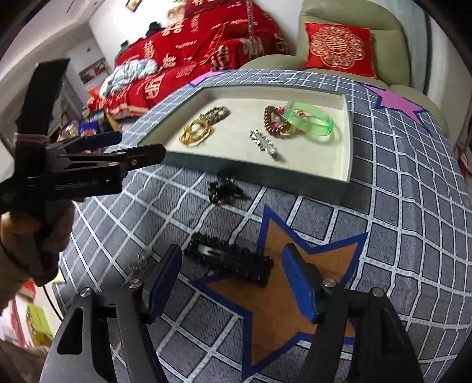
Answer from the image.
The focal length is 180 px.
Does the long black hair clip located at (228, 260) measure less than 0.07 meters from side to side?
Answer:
Yes.
